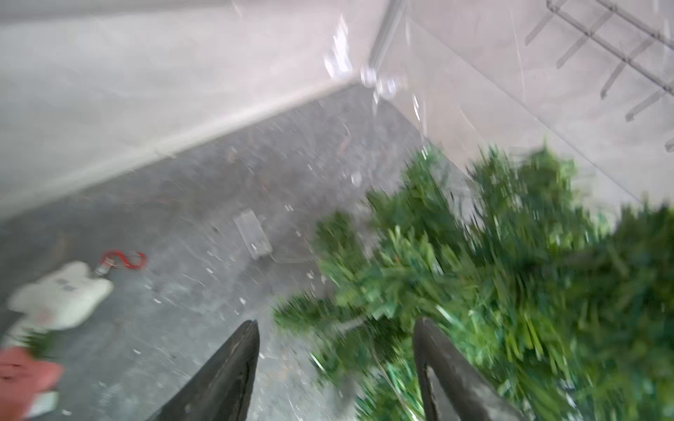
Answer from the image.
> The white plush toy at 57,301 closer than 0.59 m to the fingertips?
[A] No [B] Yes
B
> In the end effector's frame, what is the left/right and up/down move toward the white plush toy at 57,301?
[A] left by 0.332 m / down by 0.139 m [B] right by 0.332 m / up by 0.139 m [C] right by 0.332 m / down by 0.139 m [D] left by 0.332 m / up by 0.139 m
A
